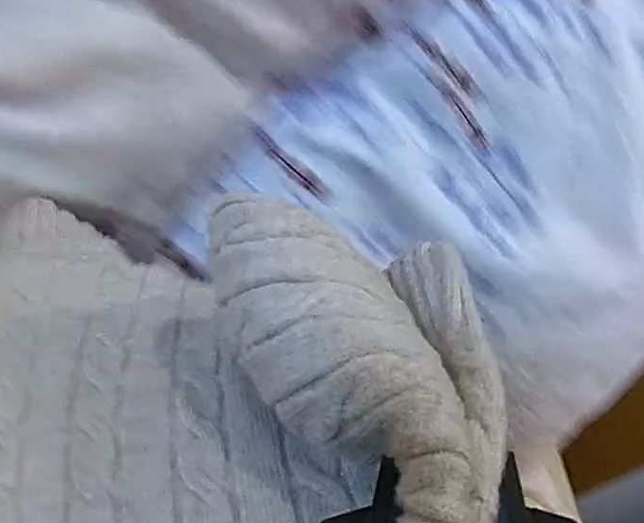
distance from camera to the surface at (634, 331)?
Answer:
38.2 cm
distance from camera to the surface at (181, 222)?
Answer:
27.2 cm
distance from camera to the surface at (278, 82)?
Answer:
25.9 cm
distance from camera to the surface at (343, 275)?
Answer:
13.8 cm
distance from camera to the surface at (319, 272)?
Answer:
13.5 cm
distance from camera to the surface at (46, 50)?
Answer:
18.2 cm
